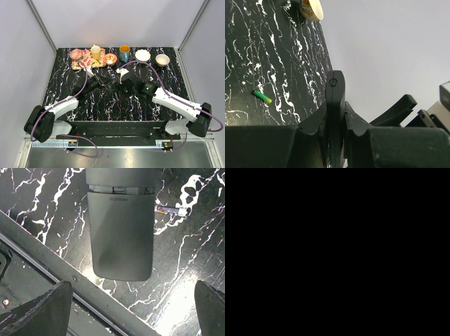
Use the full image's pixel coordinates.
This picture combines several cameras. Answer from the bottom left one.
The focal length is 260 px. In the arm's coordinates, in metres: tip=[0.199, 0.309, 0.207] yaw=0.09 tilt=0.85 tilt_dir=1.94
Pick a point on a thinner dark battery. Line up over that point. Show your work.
Thinner dark battery: pixel (166, 210)
Spot straight below the gripper: (139, 285)
Offset right in the picture ~ -0.016 m (as if seen from straight overhead; perspective puts the point's pixel right of the landing spot)
Offset up in the picture ~ 0.066 m
Picture right, in the arm's axes = (cos(yaw), sin(yaw)) = (cos(0.09), sin(0.09)) = (0.996, 0.090)
Picture up, in the arm's axes = (-sin(yaw), cos(yaw)) = (-0.090, 0.996)
Move = offset right * picture right + offset up * picture up = -0.016 * (0.996, 0.090) + 0.066 * (-0.090, 0.996) = (-0.022, 0.064) m
Target = tip + move = (0.199, 0.309) + (-0.022, 0.064) = (0.177, 0.373) m
Length of the move = sqrt((-0.022)**2 + 0.064**2) = 0.068 m
Lined up already (within 0.02 m)? 0.068 >= 0.02, so no
